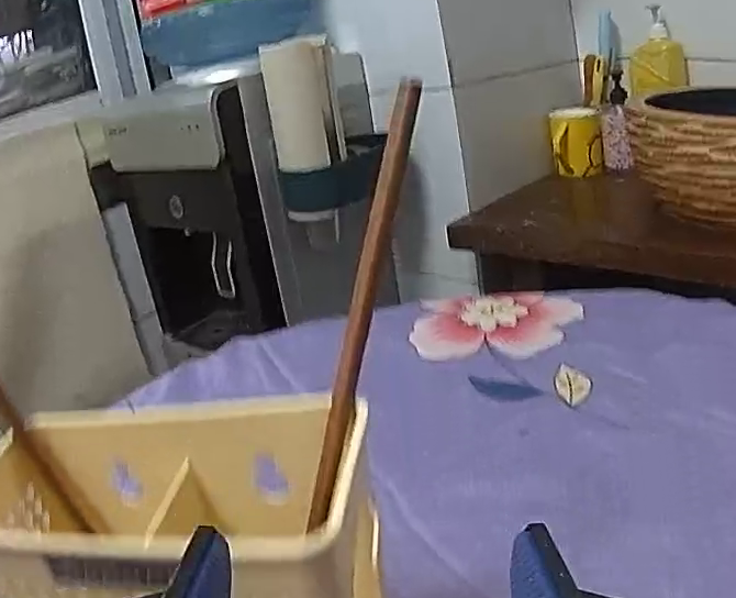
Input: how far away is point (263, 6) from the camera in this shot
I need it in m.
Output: 0.897 m or so.
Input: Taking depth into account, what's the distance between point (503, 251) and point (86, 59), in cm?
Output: Roughly 78.7 cm.
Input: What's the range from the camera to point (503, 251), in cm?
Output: Point (503, 251) sits about 89.0 cm away.
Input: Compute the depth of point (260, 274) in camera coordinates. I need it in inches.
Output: 36.7 in.
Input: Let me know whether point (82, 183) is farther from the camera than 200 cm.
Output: Nope.
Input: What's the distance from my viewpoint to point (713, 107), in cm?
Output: Approximately 91.4 cm.
